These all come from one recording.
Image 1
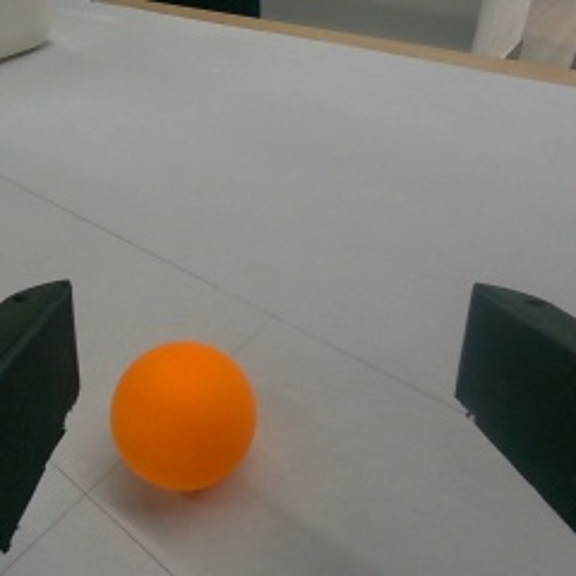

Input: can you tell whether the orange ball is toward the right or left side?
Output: Left
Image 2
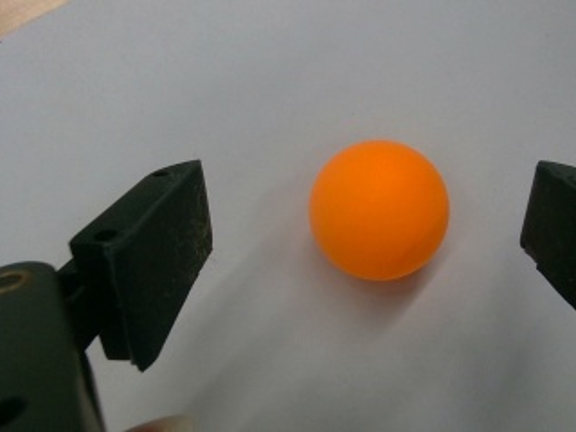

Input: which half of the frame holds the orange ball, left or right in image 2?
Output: Right
